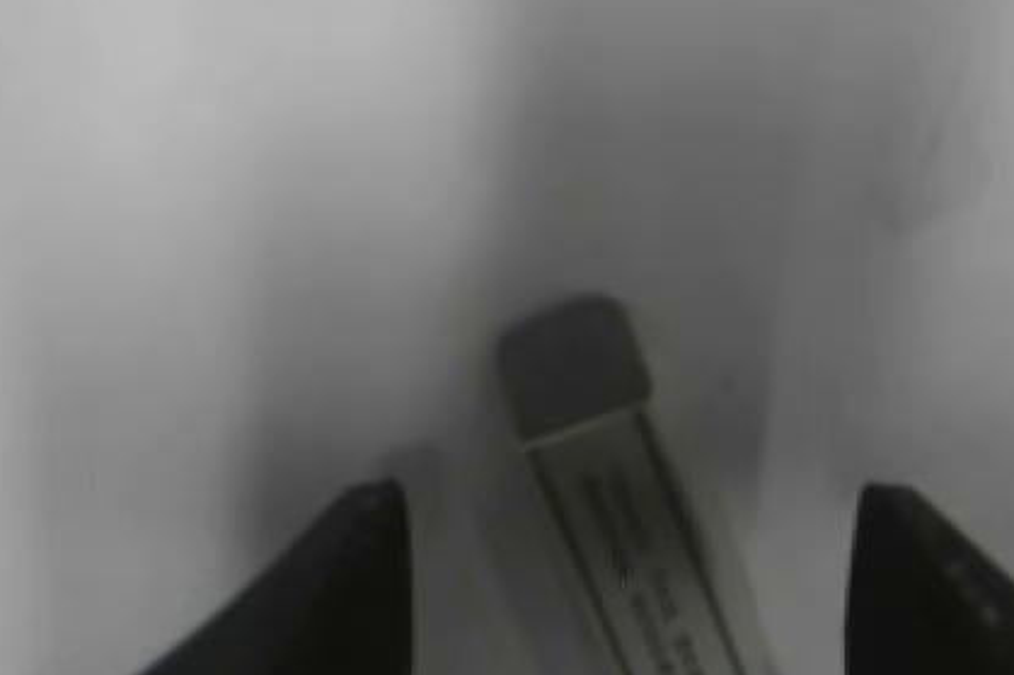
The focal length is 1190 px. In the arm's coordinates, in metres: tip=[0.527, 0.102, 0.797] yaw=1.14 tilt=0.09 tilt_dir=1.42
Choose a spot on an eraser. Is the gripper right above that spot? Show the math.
Eraser: at (642, 564)
Going straight down, the gripper lands at: (617, 537)
Offset right in the image ≈ 0.003 m
Offset up in the image ≈ -0.004 m
Image right, in the arm's axes = (cos(yaw), sin(yaw)) = (cos(1.14), sin(1.14)) = (0.418, 0.909)
Image up, in the arm's axes = (-sin(yaw), cos(yaw)) = (-0.909, 0.418)
Move = offset right × image right + offset up × image up = 0.003 × (0.418, 0.909) + (-0.004) × (-0.909, 0.418) = (0.005, 0.001) m
Goal = tip + move = (0.527, 0.102) + (0.005, 0.001) = (0.532, 0.103) m
Distance to move = √(0.005² + 0.001²) = 0.005 m
Lined up (within 0.02 m)? 0.005 < 0.02, so yes
